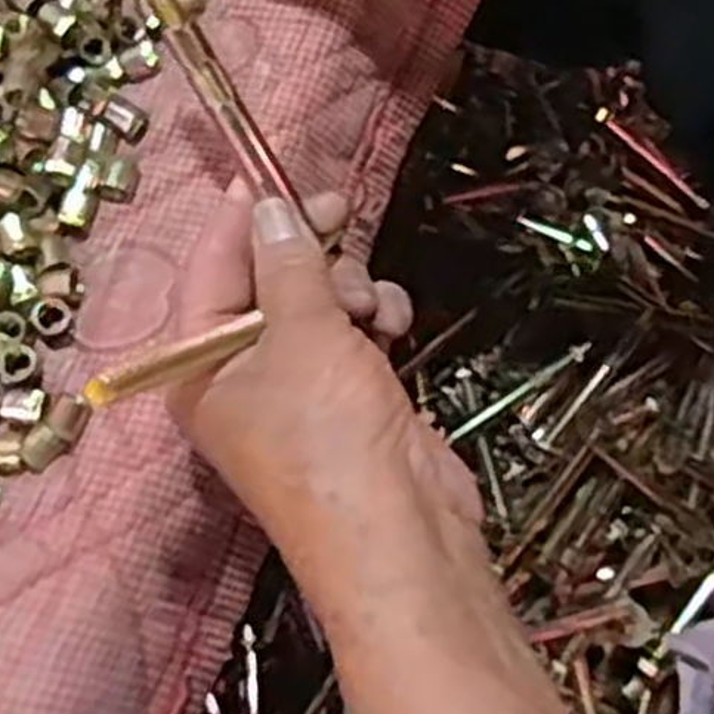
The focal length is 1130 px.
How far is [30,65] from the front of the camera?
0.40 metres

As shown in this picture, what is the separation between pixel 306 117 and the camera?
41.3cm

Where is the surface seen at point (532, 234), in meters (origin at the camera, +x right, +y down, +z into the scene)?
(0.118, -0.083, 0.747)

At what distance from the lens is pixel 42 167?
0.39m

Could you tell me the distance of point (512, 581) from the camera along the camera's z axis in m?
0.67

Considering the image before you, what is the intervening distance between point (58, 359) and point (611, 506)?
0.38 meters

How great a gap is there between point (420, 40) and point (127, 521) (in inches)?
8.52

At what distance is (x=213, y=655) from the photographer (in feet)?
1.37

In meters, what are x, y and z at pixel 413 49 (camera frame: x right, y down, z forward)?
(0.023, -0.125, 0.446)

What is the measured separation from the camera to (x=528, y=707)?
301mm

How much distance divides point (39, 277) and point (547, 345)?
1.160ft

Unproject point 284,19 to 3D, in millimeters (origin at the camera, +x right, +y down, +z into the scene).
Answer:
(-28, -128, 415)

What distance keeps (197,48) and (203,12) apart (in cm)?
7.3

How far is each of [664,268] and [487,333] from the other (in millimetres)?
159

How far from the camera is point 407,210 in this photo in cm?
71.4

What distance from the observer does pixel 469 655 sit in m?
0.30

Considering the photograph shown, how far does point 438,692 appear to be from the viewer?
28.9 cm
